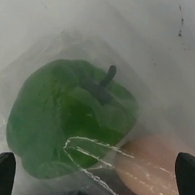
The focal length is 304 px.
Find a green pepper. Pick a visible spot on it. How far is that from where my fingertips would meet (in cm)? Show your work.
Where the fingertips would meet: at (93, 161), depth ≈ 14.9 cm
Green pepper: at (67, 118), depth ≈ 18.4 cm
Forward = object depth − fingertip depth = 18.4 − 14.9 = 3.5 cm
Right of the fingertips ≈ -1.6 cm
Down from the fingertips ≈ -2.1 cm
Total distance = √(forward² + right² + down²) = √(3.5² + (-1.6)² + (-2.1)²) = 4.4 cm
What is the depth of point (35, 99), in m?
0.20
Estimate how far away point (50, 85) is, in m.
0.19
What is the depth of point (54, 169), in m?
0.20
